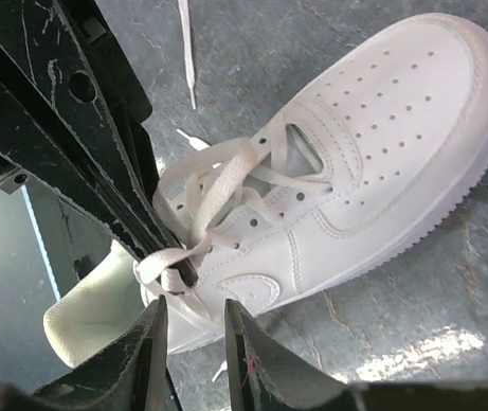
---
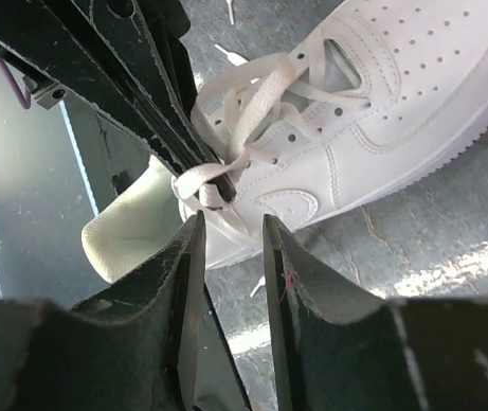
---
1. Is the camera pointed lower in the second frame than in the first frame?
Yes
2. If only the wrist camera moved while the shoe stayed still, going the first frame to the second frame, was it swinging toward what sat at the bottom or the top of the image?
The bottom
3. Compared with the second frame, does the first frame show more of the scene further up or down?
Up
